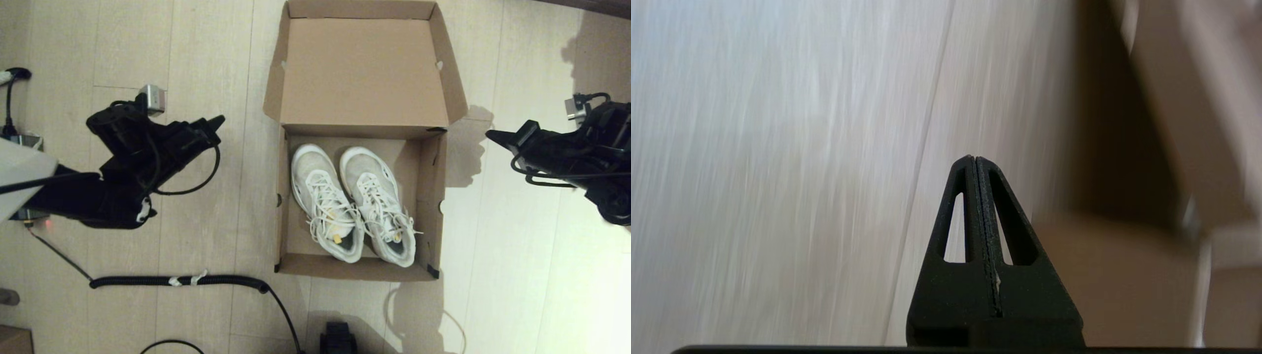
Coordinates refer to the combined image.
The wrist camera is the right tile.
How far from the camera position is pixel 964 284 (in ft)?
0.25

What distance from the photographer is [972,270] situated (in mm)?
81

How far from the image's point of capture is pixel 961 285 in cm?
7.7
